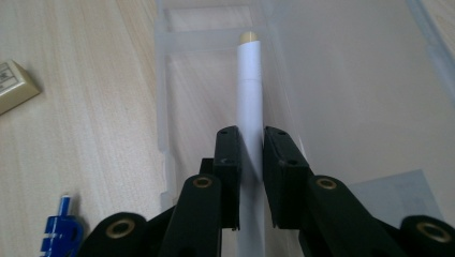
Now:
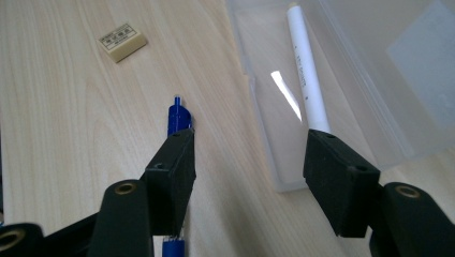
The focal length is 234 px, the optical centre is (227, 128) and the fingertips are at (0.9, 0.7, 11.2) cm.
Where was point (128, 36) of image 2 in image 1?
[4, 87]
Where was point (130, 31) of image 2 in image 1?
[8, 78]
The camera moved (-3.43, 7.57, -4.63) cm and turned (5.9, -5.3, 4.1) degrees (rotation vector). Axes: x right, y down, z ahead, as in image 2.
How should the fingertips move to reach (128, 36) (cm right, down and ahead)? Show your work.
In image 1: (4, 87)
Lens distortion: small
Corrected for the turn = (4, 87) rotated by (-5.9, 5.3, -4.1) degrees = (42, 128)
Parallax in y = 128 - 36 = 92 px
Pixels from centre = 128 - 128 = 0 px
Depth = (focal length * move down - pixels from centre * move ahead) / parallax = (234 * 7.57 - 0 * (-4.63)) / 92 = (1771.38 - 0) / 92 = 1771.38 / 92 = 19.3 cm
Right of the camera = (x - centre x) * depth / focal length = (128 - 227) * 19.3 / 234 = -8.2 cm
Down from the camera = (y - centre y) * depth / focal length = (36 - 128) * 19.3 / 234 = -7.6 cm
Offset = (right, down, depth) - fingertips = (-8.2, -7.6, 19.3) - (0.9, 0.7, 11.2) = (-9.1, -8.3, 8.1) cm
If I closed now, would that point be between the fingertips? no
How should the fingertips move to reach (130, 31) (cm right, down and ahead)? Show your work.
In image 1: (8, 78)
Lens distortion: small
Corrected for the turn = (8, 78) rotated by (-5.9, 5.3, -4.1) degrees = (46, 119)
Parallax in y = 119 - 31 = 88 px
Pixels from centre = 119 - 128 = -9 px
Depth = (focal length * move down - pixels from centre * move ahead) / parallax = (234 * 7.57 - (-9) * (-4.63)) / 88 = (1771.38 - 41.67) / 88 = 1729.71 / 88 = 19.7 cm
Right of the camera = (x - centre x) * depth / focal length = (130 - 227) * 19.7 / 234 = -8.2 cm
Down from the camera = (y - centre y) * depth / focal length = (31 - 128) * 19.7 / 234 = -8.2 cm
Offset = (right, down, depth) - fingertips = (-8.2, -8.2, 19.7) - (0.9, 0.7, 11.2) = (-9.1, -8.9, 8.5) cm
If I closed now, would that point be between the fingertips? no
